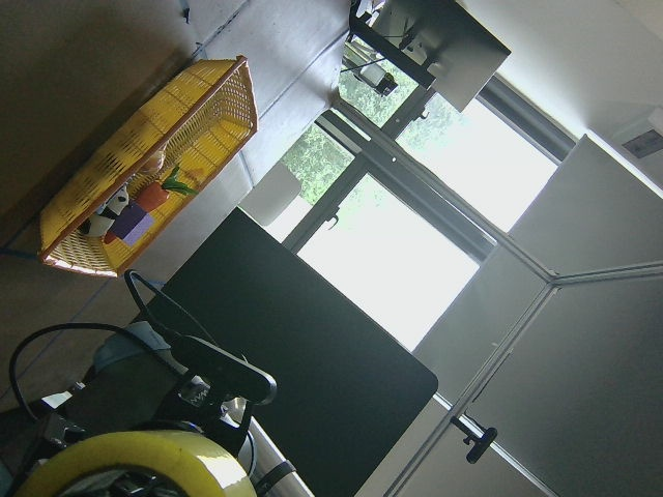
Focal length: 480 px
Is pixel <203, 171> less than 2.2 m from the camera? Yes.
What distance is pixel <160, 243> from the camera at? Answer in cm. 117.5 cm.
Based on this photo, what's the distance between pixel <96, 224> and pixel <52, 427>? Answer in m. 0.498 m.
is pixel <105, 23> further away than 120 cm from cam No.
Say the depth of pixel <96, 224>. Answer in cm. 70.7 cm.
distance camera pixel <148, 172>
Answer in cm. 73.5 cm.
